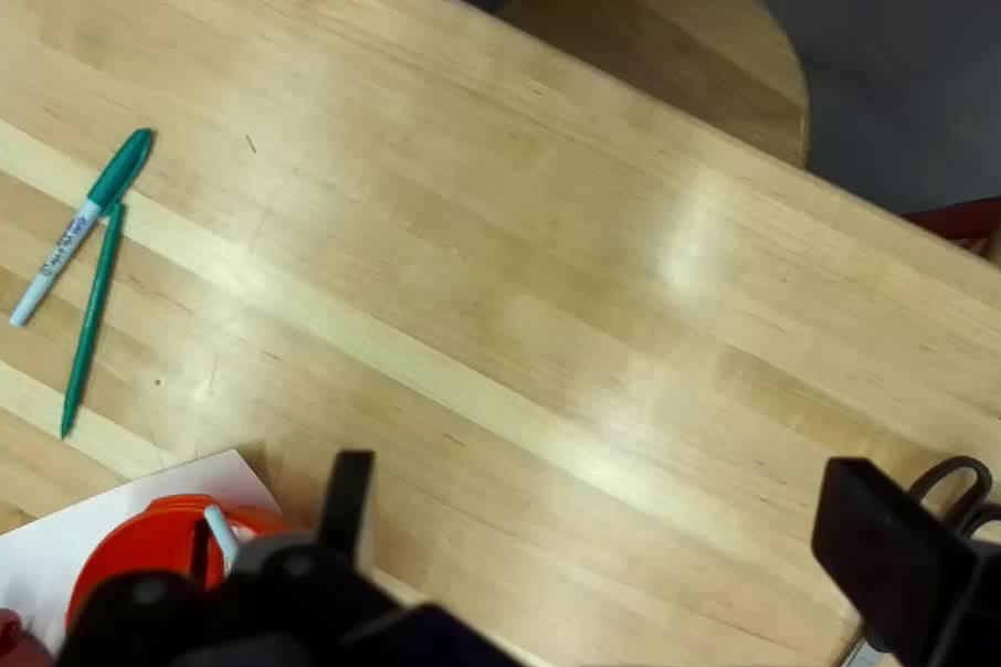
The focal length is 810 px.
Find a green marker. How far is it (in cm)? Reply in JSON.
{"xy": [119, 208], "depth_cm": 47.2}
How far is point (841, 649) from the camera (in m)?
0.452
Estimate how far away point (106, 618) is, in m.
0.100
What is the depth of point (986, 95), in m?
1.175
